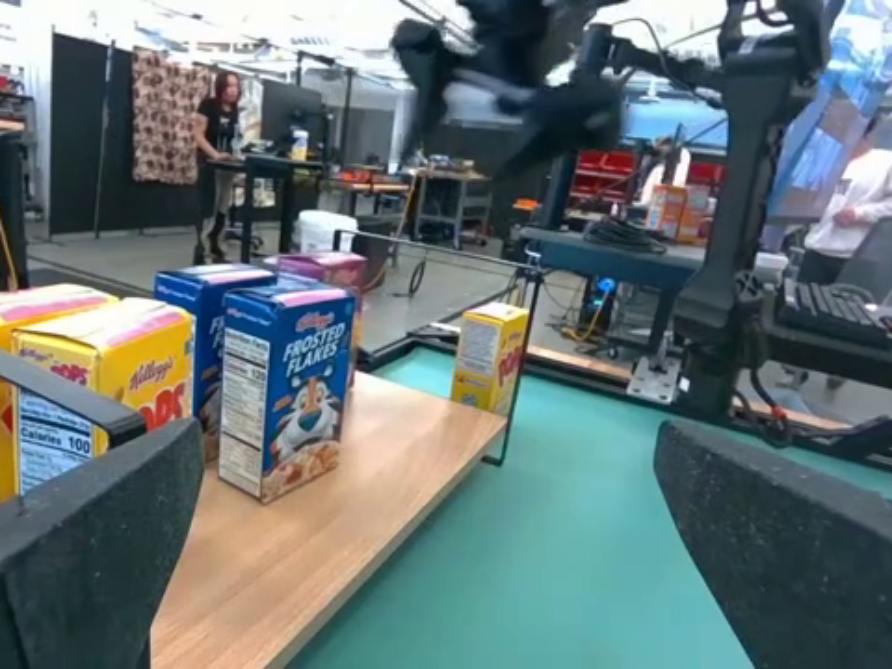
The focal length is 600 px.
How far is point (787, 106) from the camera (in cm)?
56.3
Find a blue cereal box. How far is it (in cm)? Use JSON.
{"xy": [288, 322], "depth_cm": 33.4}
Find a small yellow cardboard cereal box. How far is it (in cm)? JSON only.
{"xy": [491, 350], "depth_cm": 56.1}
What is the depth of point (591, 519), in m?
0.47
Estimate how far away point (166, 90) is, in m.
4.42
